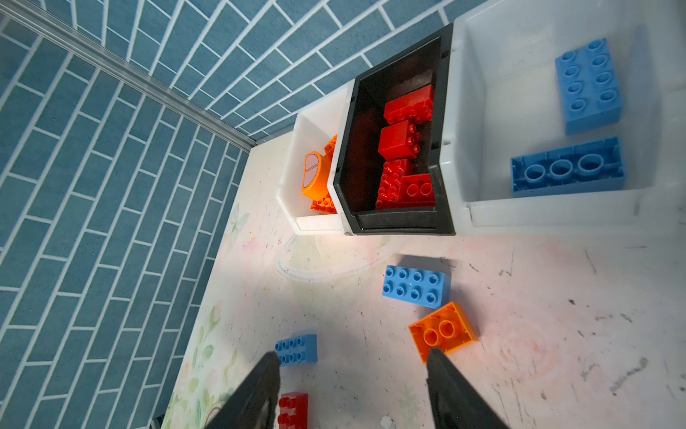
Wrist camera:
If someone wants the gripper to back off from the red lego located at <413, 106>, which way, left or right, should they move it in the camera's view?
left
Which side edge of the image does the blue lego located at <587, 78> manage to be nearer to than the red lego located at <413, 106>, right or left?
right
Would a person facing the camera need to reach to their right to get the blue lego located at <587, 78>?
no
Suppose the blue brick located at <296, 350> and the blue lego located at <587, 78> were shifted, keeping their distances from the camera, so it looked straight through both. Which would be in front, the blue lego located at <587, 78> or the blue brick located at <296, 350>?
the blue lego
